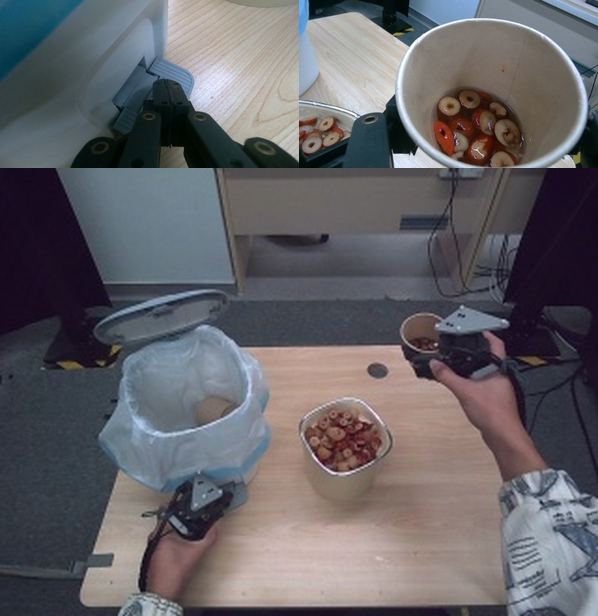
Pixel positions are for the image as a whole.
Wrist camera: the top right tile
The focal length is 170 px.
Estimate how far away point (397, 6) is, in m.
1.55
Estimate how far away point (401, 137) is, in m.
0.07
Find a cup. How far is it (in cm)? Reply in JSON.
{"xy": [486, 55], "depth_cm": 11.9}
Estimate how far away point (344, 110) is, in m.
0.20
